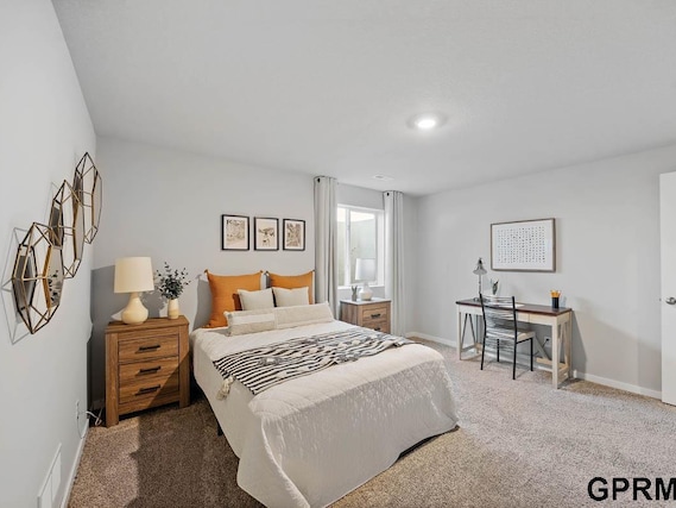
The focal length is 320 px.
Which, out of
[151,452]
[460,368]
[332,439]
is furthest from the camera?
[460,368]

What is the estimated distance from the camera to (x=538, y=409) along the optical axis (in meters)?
2.81

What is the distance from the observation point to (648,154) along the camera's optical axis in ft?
10.1

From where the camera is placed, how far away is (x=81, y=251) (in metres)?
2.17

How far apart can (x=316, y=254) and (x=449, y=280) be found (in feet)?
7.12

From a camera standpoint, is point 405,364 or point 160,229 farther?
point 160,229

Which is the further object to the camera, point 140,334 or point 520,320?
point 520,320

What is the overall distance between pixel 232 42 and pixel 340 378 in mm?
1935

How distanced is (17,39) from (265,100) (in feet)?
4.29

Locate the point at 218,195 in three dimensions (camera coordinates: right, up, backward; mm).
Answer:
(-1287, 627, -3534)

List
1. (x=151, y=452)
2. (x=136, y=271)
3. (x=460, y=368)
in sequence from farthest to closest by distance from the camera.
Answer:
(x=460, y=368) > (x=136, y=271) > (x=151, y=452)

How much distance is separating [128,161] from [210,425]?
2435 mm

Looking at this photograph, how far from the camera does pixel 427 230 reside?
5.30 m

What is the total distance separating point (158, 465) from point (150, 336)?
1.02 m

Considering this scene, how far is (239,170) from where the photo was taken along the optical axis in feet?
12.0

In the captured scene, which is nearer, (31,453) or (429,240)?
(31,453)

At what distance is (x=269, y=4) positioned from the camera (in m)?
1.40

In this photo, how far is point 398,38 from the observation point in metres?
1.59

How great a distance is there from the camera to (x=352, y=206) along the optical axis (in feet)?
15.7

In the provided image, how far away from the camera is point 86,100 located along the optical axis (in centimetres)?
227

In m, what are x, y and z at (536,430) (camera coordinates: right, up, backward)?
(1.55, -1.37, -2.49)

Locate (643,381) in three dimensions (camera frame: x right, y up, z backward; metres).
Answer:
(3.01, -1.25, -3.12)

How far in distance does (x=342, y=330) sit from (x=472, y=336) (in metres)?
2.48
